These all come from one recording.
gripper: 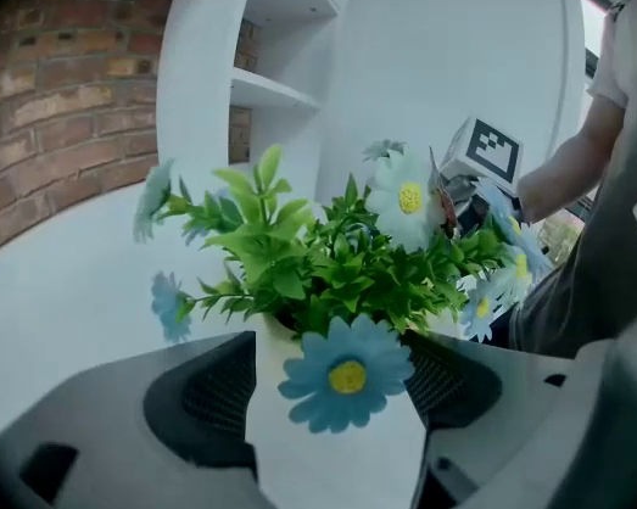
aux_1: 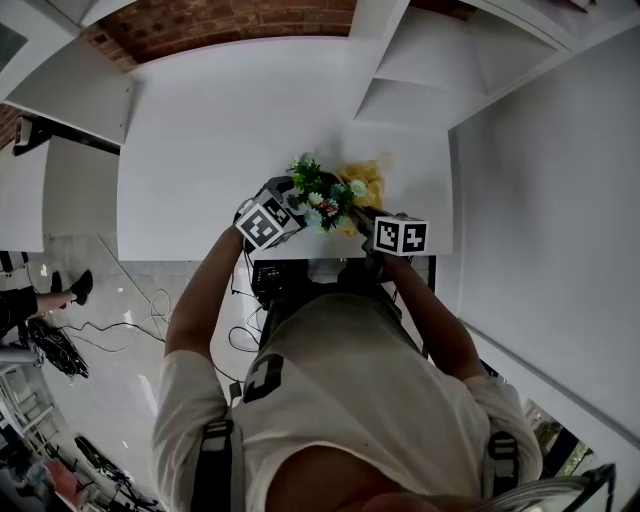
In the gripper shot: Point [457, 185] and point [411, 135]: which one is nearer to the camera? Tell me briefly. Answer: From the camera's viewpoint, the closer of point [457, 185] and point [411, 135] is point [457, 185].
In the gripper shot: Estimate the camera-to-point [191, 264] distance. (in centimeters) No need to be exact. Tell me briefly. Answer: Point [191, 264] sits 24 cm from the camera.
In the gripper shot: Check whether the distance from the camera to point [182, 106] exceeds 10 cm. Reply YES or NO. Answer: YES.
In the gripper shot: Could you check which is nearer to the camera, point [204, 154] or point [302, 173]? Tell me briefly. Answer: Between point [204, 154] and point [302, 173], the one closer to the camera is point [204, 154].
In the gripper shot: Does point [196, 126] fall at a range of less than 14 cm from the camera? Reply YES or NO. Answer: NO.
